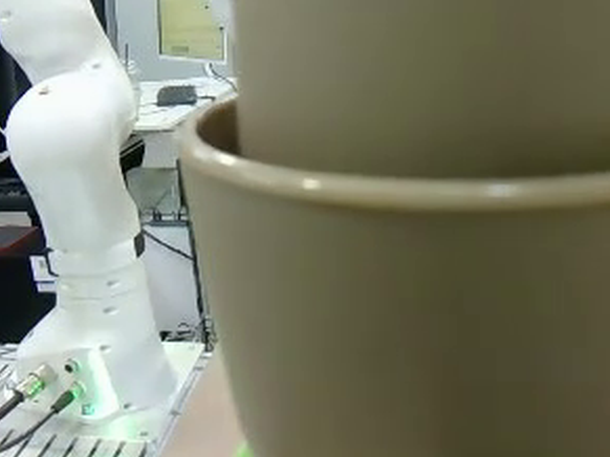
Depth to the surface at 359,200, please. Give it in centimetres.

The camera is 6.5cm from the surface at 359,200.

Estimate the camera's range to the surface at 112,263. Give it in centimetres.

Maybe 82.8cm.

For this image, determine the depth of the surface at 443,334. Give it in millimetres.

It's 67mm away.

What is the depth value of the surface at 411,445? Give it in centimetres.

7.5cm.

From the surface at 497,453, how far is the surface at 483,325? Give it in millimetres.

Just about 16mm.

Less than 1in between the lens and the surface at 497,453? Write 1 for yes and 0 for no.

0

